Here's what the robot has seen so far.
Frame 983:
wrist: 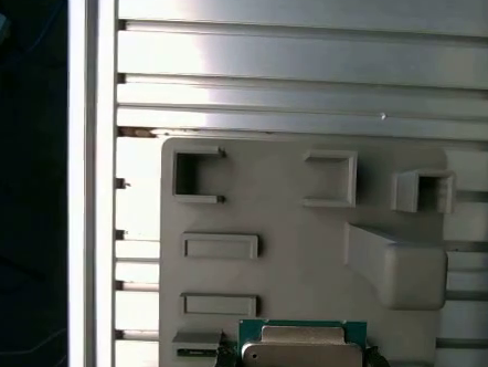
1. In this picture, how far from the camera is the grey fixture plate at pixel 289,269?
33 cm
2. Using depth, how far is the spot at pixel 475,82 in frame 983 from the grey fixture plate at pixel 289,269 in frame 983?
20 cm
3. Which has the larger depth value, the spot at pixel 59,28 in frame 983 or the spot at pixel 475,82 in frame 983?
The spot at pixel 59,28 in frame 983
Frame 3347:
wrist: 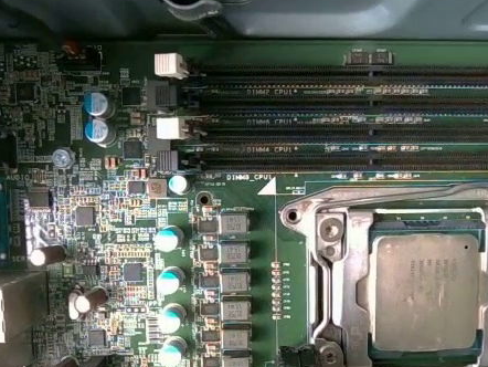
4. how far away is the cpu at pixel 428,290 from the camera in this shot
15 cm
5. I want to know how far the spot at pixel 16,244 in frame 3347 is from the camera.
16 cm
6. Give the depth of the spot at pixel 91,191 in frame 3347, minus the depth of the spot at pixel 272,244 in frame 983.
-17 cm
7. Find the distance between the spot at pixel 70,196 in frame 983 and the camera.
35 cm
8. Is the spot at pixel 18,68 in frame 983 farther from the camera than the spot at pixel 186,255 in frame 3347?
Yes
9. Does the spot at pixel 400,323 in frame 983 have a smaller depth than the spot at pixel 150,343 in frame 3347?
No
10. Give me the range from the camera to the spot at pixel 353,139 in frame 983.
34 cm
